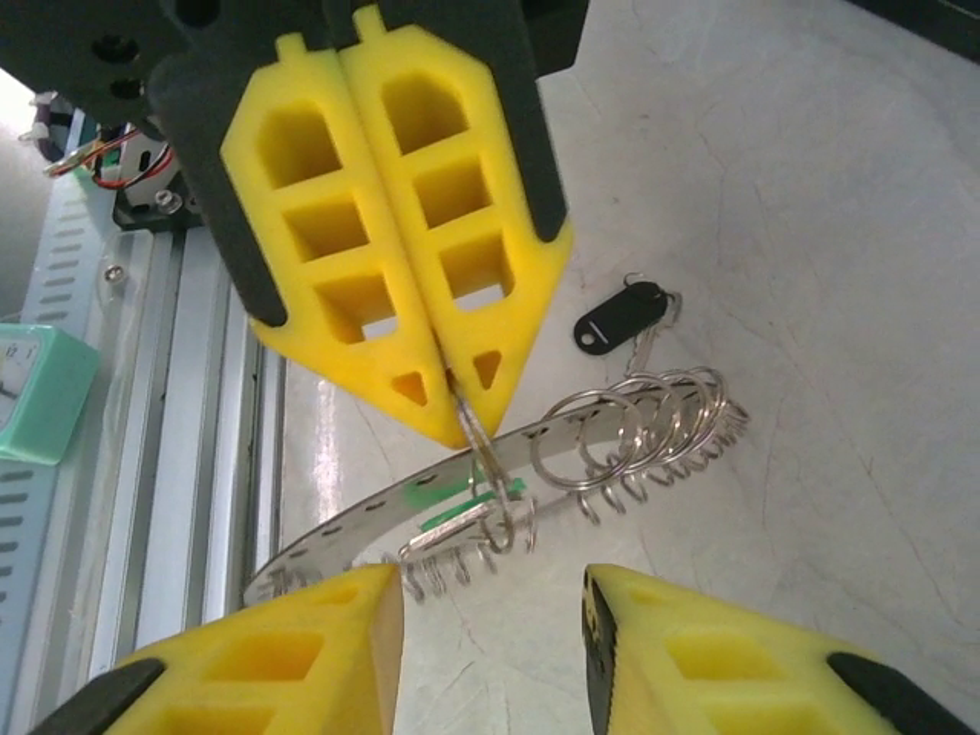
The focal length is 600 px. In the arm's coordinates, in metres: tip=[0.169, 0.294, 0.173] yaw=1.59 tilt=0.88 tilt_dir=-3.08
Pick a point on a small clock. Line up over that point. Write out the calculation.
Small clock: pixel (49, 368)
Going straight down, the gripper lands at: (513, 621)
Error right in the image ~ -0.210 m
Error up in the image ~ 0.108 m
Image right, in the arm's axes = (cos(yaw), sin(yaw)) = (cos(1.59), sin(1.59)) = (-0.019, 1.000)
Image up, in the arm's axes = (-sin(yaw), cos(yaw)) = (-1.000, -0.019)
Move = error right * image right + error up * image up = -0.210 * (-0.019, 1.000) + 0.108 * (-1.000, -0.019) = (-0.104, -0.212) m
New position = tip + move = (0.169, 0.294) + (-0.104, -0.212) = (0.065, 0.082) m
Length of the move = sqrt((-0.104)**2 + (-0.212)**2) = 0.236 m
Lined up before the move (within 0.02 m)? 0.236 >= 0.02, so no
